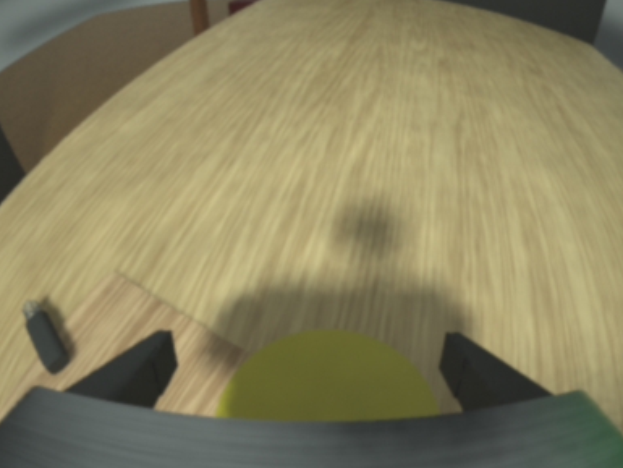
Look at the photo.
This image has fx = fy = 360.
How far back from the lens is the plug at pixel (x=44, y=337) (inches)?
About 6.2 in.
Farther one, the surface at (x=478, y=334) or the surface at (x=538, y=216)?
The surface at (x=538, y=216) lies farther out.
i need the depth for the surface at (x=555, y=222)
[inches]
The surface at (x=555, y=222) sits about 9.2 in away.
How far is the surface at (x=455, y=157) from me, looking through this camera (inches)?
I'd estimate 11.2 in.
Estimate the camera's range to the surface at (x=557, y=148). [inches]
12.1 in.
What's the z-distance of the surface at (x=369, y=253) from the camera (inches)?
Close to 8.5 in.
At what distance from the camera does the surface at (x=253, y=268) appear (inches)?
8.2 in.
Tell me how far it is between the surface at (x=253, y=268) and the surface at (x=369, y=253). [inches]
That's roughly 2.8 in.
